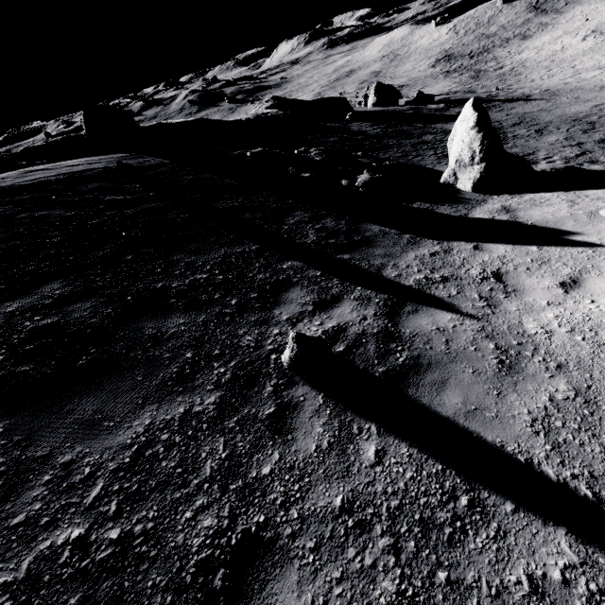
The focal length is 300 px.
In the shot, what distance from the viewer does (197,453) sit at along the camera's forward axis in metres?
3.11

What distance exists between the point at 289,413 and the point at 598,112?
3055cm

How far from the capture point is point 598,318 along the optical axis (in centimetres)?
430

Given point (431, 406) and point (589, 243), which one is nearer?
point (431, 406)

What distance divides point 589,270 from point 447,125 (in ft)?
70.6

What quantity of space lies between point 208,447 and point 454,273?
5.34 meters

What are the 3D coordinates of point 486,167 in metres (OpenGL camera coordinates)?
(6.10, 4.47, -10.04)

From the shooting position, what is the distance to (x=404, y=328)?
4.62m

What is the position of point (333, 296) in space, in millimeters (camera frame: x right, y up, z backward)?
(557, 111, -5488)

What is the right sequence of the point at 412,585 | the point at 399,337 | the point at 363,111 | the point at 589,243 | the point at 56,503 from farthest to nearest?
1. the point at 363,111
2. the point at 589,243
3. the point at 399,337
4. the point at 56,503
5. the point at 412,585

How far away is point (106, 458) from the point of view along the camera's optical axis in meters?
3.04

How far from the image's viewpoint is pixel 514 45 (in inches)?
2753

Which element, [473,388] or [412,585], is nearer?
[412,585]

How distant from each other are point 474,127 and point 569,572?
11710mm

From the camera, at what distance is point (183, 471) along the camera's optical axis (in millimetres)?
2957

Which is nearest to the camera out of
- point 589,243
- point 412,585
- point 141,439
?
point 412,585

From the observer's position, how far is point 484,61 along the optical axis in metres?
65.3

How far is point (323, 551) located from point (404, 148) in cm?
1825

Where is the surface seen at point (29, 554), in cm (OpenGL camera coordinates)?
(-216, -200, -240)

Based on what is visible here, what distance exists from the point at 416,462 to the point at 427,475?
5.4 inches

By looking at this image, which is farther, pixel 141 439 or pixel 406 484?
pixel 141 439

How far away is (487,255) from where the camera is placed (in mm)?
6438

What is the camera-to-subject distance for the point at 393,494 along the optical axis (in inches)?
108
